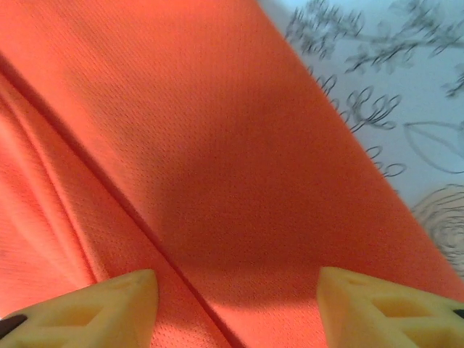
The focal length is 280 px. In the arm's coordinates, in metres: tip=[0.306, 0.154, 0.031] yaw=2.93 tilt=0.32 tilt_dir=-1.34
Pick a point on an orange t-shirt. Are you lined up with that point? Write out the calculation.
Orange t-shirt: pixel (217, 144)
Spot straight below the gripper: (239, 273)
Error right in the image ≈ -0.007 m
Error up in the image ≈ 0.044 m
Image right, in the arm's axes = (cos(yaw), sin(yaw)) = (cos(2.93), sin(2.93)) = (-0.978, 0.210)
Image up, in the arm's axes = (-sin(yaw), cos(yaw)) = (-0.210, -0.978)
Move = error right · image right + error up · image up = -0.007 · (-0.978, 0.210) + 0.044 · (-0.210, -0.978) = (-0.002, -0.045) m
Goal = tip + move = (0.306, 0.154) + (-0.002, -0.045) = (0.304, 0.109) m
Distance to move = √((-0.002)² + (-0.045)²) = 0.045 m
Lined up (within 0.02 m)? 0.045 ≥ 0.02, so no
